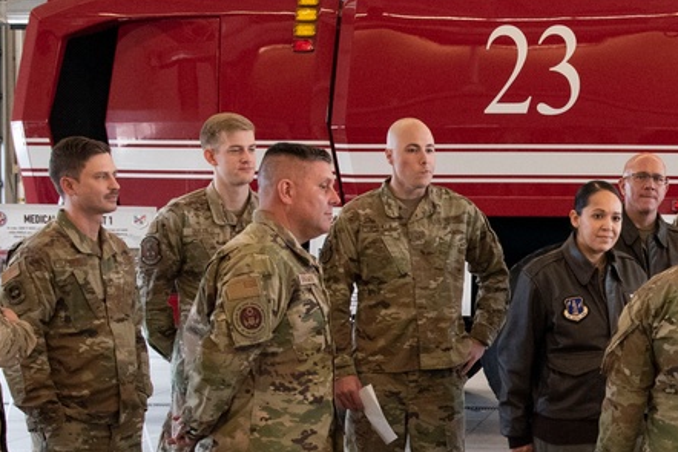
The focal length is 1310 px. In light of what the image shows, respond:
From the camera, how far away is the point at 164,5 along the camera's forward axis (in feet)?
27.2

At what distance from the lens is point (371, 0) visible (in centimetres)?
819

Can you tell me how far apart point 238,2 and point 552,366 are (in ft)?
14.8

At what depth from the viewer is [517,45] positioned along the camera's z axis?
26.3ft

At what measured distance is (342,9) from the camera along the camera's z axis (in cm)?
823

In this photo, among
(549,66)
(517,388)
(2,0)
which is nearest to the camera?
(517,388)

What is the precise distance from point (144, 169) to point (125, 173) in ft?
0.48

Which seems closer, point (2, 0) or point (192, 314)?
point (192, 314)

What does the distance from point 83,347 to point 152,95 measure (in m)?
4.12

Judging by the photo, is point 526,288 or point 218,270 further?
point 526,288

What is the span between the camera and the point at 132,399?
175 inches

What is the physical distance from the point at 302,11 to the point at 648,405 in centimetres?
524

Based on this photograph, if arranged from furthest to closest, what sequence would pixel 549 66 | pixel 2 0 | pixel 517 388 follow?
pixel 2 0, pixel 549 66, pixel 517 388

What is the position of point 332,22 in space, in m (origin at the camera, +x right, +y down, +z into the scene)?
(-0.03, -1.25, 8.22)

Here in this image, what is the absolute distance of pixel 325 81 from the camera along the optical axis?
8136 millimetres

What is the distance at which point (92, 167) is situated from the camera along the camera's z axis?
4.43 metres

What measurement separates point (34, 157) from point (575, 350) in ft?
16.3

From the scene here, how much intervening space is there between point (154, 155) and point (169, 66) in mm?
553

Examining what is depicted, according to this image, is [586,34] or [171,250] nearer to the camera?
[171,250]

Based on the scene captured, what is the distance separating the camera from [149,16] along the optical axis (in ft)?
27.4

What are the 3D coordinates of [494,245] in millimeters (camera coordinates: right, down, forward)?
(614, 77, 5147)

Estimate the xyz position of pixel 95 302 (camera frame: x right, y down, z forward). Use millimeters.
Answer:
(-800, 259, 4453)

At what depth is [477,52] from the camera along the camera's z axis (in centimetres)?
805
